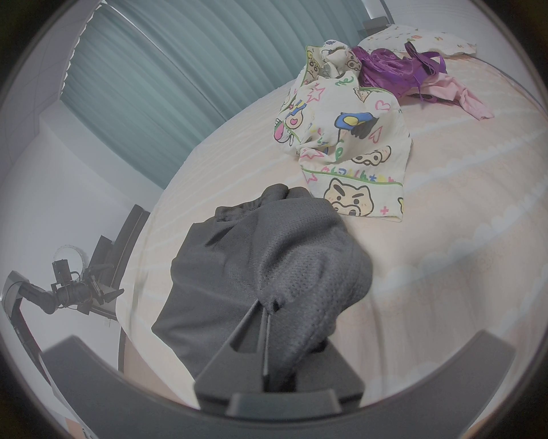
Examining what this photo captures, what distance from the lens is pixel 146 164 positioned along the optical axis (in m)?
1.663

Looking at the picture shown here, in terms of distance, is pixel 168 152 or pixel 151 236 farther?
pixel 168 152

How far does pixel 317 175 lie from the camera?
145 mm

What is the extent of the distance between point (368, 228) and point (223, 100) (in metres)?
1.649

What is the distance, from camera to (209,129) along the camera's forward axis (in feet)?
4.545

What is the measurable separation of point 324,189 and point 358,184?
35 mm

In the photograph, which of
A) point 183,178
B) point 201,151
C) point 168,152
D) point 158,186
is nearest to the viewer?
point 183,178

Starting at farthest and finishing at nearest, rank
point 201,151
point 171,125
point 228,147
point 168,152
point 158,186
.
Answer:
1. point 158,186
2. point 168,152
3. point 171,125
4. point 201,151
5. point 228,147

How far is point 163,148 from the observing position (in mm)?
1512

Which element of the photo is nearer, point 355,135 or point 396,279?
point 396,279

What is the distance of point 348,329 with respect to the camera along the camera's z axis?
8.9 cm

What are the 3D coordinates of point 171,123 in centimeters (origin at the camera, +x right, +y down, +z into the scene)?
(-115.4, -108.8, 126.5)

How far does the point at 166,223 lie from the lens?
1.511ft

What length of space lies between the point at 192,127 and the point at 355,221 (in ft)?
6.142

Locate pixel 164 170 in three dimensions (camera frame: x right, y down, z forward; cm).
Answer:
(-159.5, -73.0, 180.1)

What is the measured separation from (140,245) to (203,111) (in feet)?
4.559

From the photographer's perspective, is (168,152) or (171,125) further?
(168,152)

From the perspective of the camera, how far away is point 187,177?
0.628 meters

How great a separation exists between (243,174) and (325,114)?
0.212 m

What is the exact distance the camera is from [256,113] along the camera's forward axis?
1.974 feet

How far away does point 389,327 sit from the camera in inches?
2.90

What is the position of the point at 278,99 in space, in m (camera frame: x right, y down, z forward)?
(0.020, -0.540, 0.555)

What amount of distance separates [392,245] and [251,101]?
1.599 m
